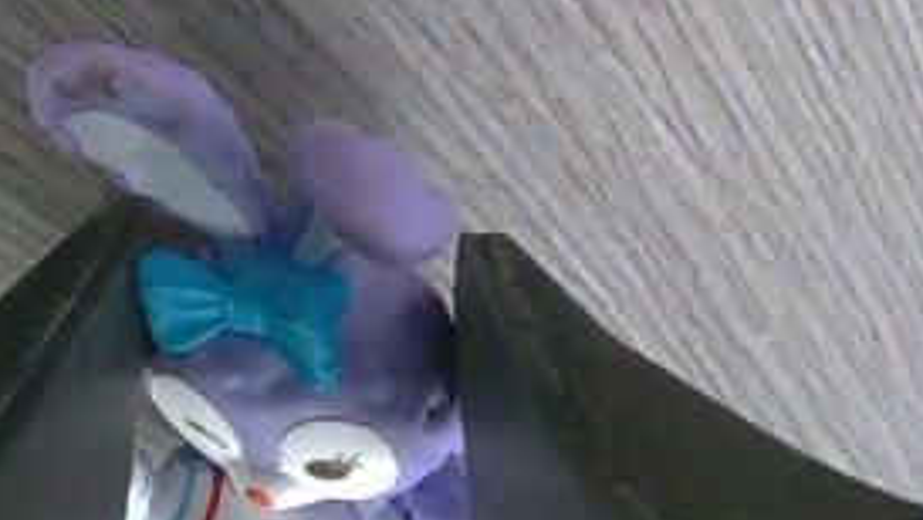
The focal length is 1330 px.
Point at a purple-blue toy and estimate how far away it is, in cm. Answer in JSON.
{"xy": [302, 359], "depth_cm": 12.7}
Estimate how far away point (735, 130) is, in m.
0.194
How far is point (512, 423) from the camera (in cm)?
9.3
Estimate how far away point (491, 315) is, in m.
0.114
